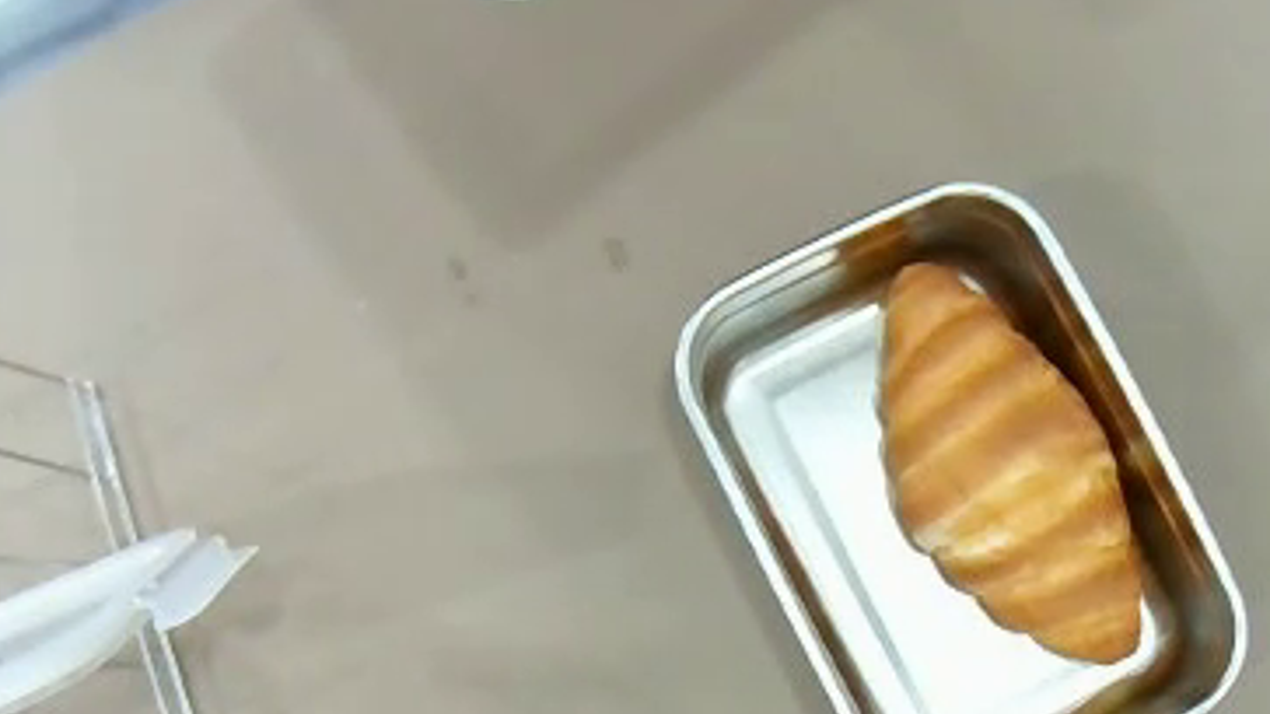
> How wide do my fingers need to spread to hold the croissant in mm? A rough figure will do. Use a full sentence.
The span of the croissant from edge to edge is 69 millimetres.
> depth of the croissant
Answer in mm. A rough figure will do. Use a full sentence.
The range from the camera to the croissant is 388 millimetres.
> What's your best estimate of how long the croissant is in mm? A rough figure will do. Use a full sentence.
The span of the croissant along its longest direction is 118 millimetres.
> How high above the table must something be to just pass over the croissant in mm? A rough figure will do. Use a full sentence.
Measured up from the table, the highest point of the croissant is at 48 millimetres.
